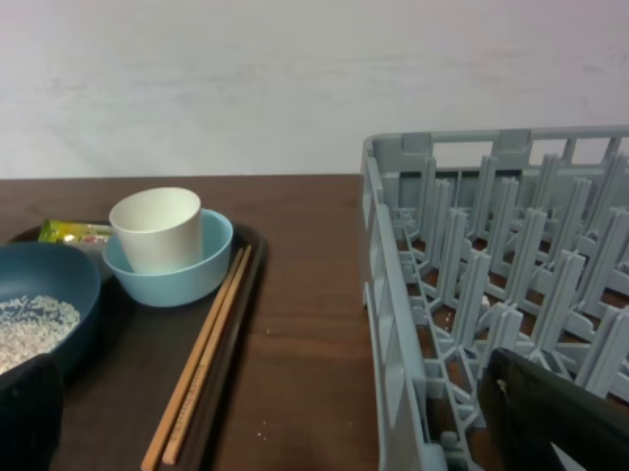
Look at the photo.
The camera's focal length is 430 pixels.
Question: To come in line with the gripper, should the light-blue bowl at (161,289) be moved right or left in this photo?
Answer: right

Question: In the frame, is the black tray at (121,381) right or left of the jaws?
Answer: left

